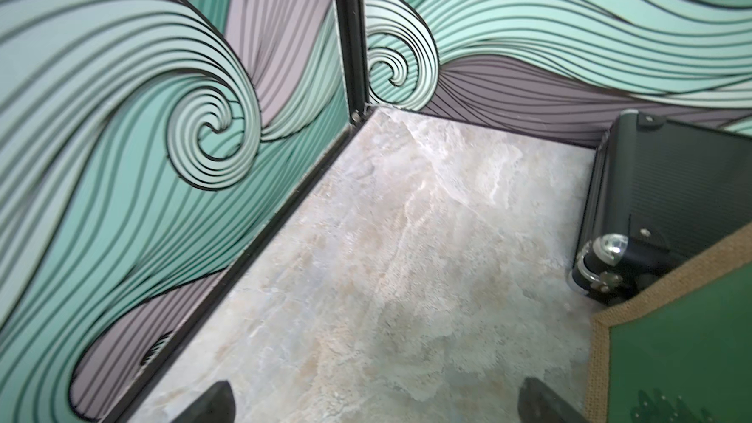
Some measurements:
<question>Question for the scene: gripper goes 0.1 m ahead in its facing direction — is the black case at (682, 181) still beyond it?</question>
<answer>yes</answer>
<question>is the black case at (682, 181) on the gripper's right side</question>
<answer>yes</answer>
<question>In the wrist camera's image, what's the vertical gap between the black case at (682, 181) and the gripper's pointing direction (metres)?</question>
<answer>up by 0.011 m</answer>
